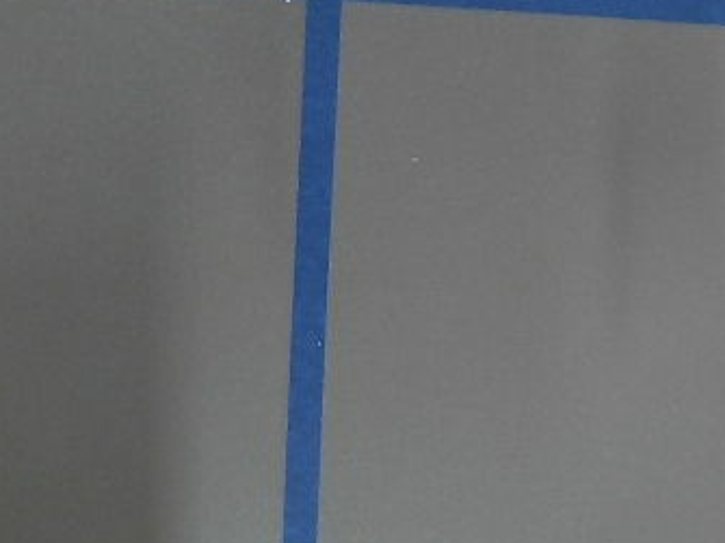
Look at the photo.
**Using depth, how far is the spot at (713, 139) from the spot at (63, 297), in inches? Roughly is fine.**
8 inches

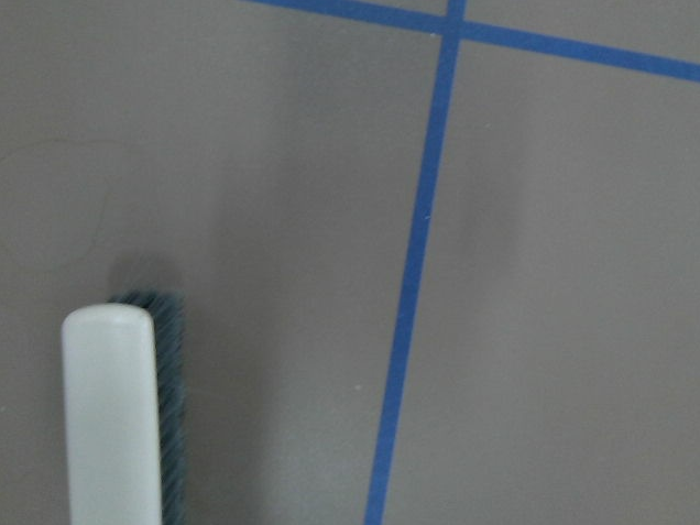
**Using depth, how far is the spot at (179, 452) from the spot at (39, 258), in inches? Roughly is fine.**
5 inches

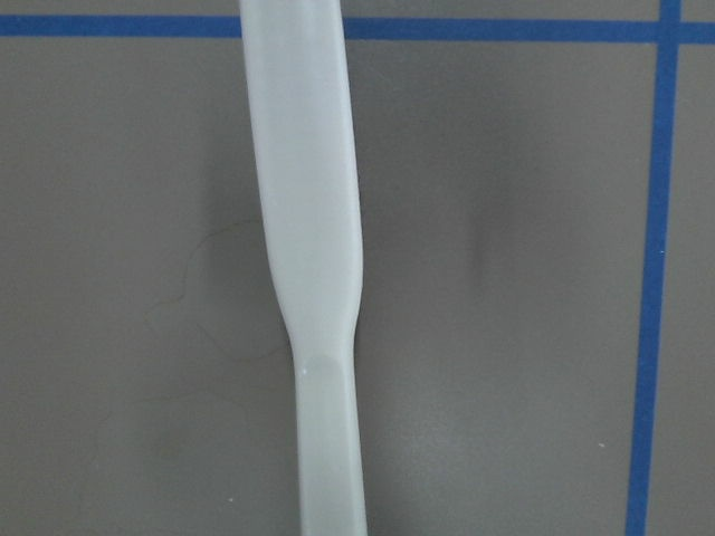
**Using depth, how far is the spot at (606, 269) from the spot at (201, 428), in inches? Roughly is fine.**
8 inches

